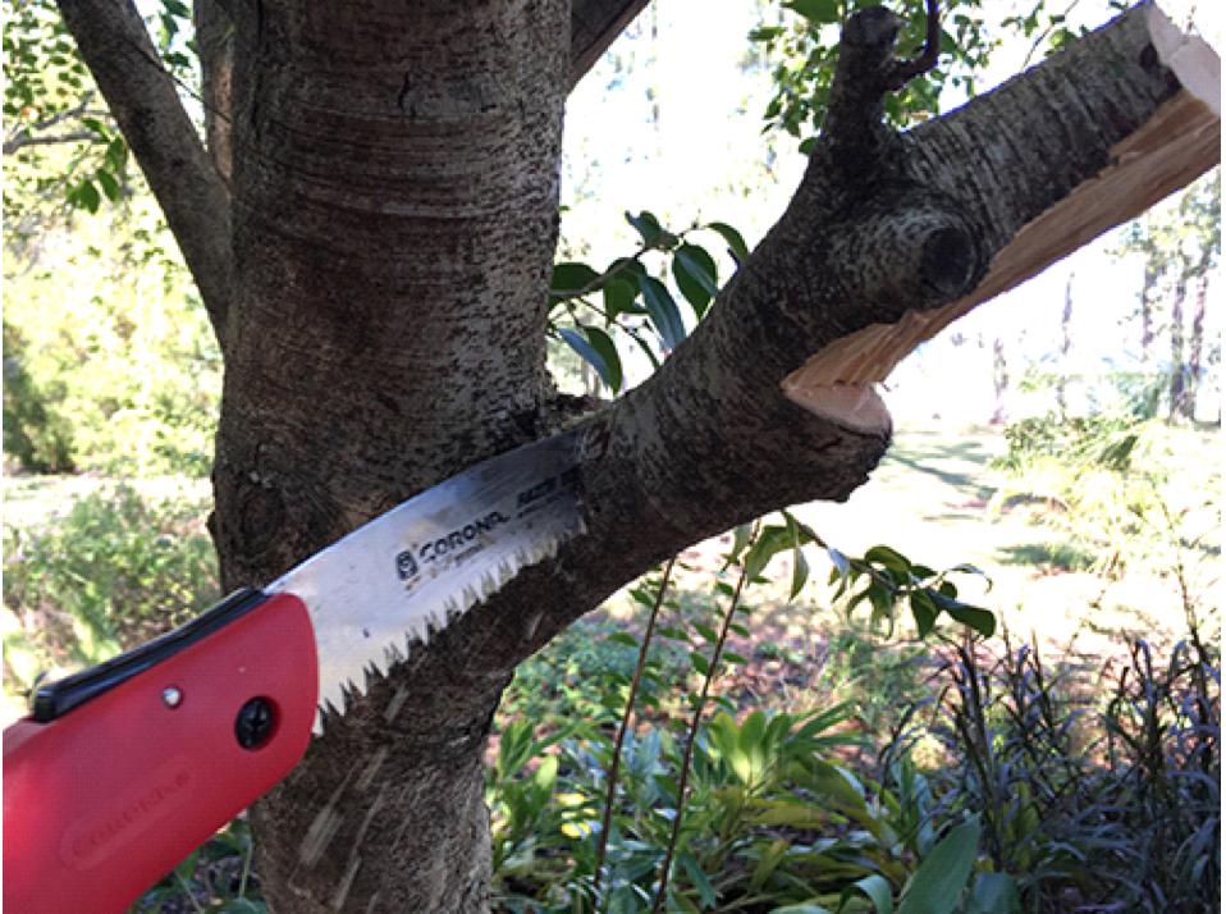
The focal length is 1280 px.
What distance separates the green leaf at pixel 695,277 from the camera? No need to be exact.
That's 89 cm.
I want to know how far the spot at 440,401 is from the camera. No need to be exact.
71 cm or so.
camera to the spot at 488,359 distance pls
No need to be exact.
It's roughly 72 cm from the lens.
Estimate the camera's range to the spot at 288,370. No need to be exact.
72 cm from the camera.
How far do you reckon the spot at 288,370 is from the green leaf at pixel 695,277? No need to be exact.
Close to 31 cm.
Roughly how far is the spot at 440,401 from the spot at 445,186 in the actual scene? No need to be exact.
I get 12 cm.
